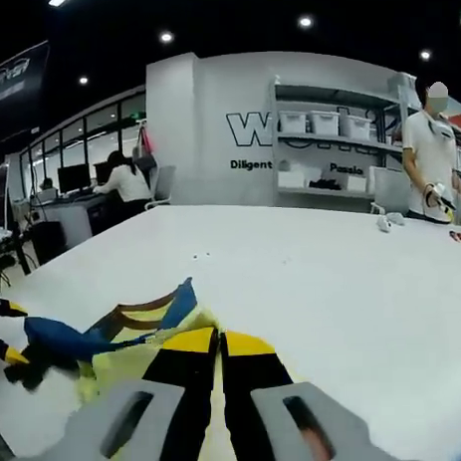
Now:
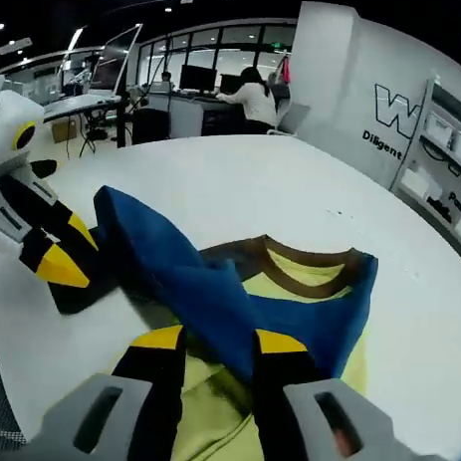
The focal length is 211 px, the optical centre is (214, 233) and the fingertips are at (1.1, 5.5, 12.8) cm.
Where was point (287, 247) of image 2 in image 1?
[136, 305]
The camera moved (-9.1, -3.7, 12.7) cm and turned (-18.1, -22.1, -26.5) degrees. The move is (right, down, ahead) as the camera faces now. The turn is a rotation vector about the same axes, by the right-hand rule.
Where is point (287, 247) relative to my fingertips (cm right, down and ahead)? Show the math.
Match in image 1: (136, 305)
Lens distortion: too large to triangulate
Depth by eye ≈ 26.5 cm
Right of the camera ≈ 9.5 cm
Down from the camera ≈ 1.8 cm
From the fingertips = (right, down, depth) - fingertips = (9.5, 1.8, 26.5) - (1.1, 5.5, 12.8) = (8.4, -3.7, 13.7) cm
Is that point where the fingertips would close? no
